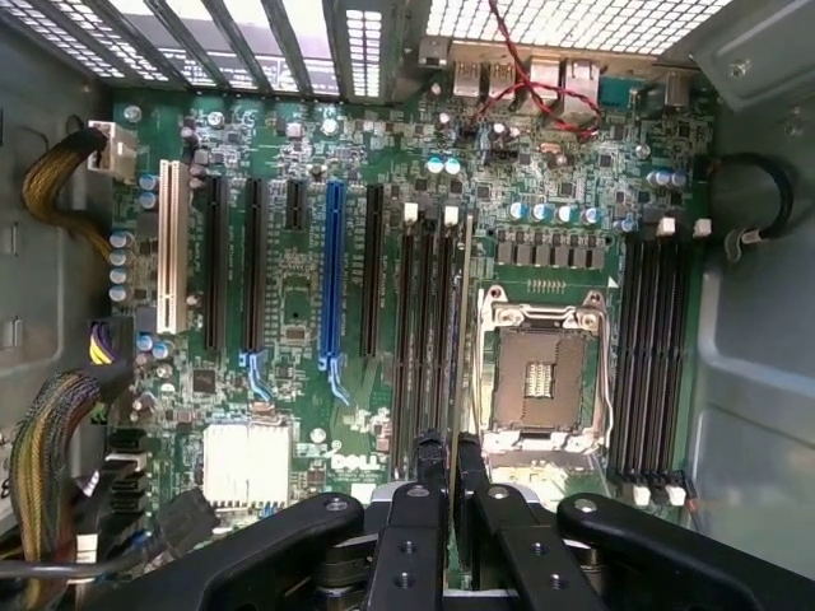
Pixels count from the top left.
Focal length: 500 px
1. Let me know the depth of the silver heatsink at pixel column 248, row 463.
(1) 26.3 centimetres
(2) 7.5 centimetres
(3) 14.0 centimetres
1
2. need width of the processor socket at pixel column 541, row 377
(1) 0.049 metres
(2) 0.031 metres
1
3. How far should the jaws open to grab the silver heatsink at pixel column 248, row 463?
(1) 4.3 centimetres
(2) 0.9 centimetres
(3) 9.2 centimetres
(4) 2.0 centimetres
1
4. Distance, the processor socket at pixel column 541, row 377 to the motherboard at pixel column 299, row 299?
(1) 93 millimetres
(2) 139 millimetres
2
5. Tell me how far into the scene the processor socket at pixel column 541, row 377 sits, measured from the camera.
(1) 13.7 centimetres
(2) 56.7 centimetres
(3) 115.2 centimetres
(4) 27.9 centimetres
4
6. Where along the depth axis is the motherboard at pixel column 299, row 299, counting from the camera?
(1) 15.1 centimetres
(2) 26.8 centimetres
2
